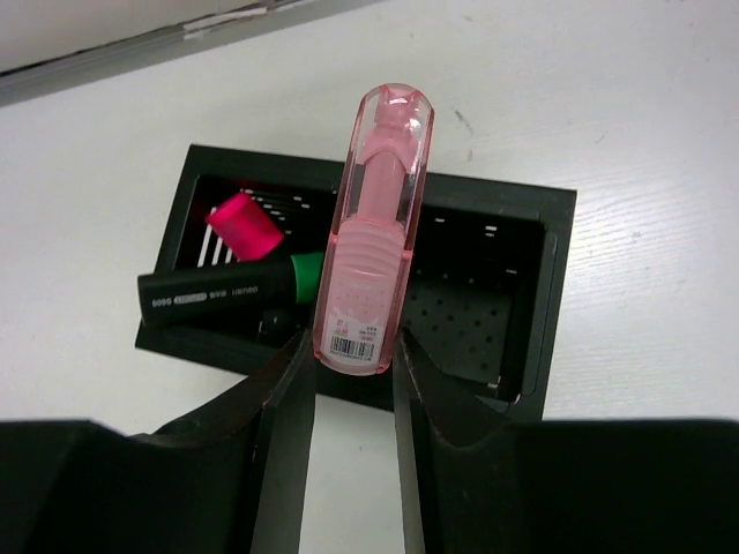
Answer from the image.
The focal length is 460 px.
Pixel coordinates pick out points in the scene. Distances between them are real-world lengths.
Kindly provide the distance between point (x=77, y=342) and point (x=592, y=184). They're about 0.417 m apart.
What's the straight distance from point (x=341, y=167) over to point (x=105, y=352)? Close to 0.278 m.
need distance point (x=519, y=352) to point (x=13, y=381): About 0.412 m apart.
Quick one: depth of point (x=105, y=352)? I'd estimate 0.366 m.
